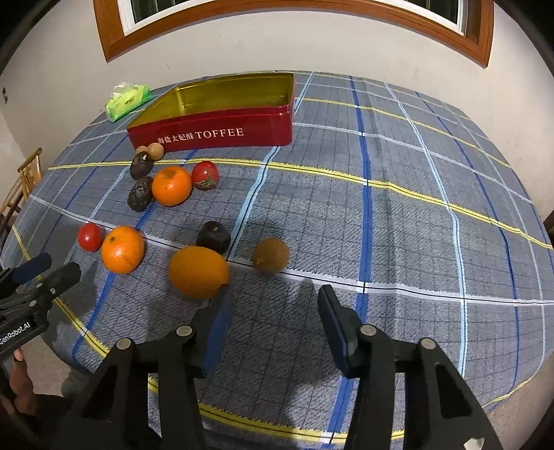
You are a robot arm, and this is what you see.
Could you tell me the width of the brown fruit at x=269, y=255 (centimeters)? ~2.5 cm
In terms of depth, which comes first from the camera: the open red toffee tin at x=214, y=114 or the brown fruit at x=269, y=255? the brown fruit
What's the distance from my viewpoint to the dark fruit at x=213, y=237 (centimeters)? ~15.0 cm
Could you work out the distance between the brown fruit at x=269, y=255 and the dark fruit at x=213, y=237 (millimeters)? ~44 mm
